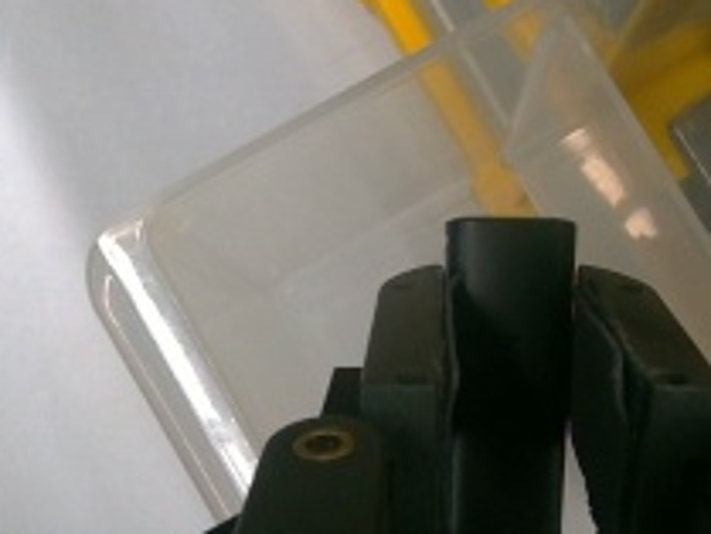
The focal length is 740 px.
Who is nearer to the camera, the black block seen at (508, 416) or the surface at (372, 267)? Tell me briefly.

Closer: the black block seen at (508, 416)

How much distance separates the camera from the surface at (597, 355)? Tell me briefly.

Its depth is about 8.8 centimeters.

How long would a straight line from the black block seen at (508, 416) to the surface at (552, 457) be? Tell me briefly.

roughly 0.9 centimeters

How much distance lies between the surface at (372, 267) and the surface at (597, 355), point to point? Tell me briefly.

Approximately 21.3 centimeters.

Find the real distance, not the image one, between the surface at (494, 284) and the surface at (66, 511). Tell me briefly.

Roughly 24.5 centimeters in a straight line.

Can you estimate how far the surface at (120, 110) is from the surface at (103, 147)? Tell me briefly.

Best guess: 1.7 centimeters.

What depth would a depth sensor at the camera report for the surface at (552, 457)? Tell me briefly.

It's 10.1 centimeters away.

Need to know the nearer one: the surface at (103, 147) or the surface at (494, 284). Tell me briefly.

The surface at (494, 284) is closer.

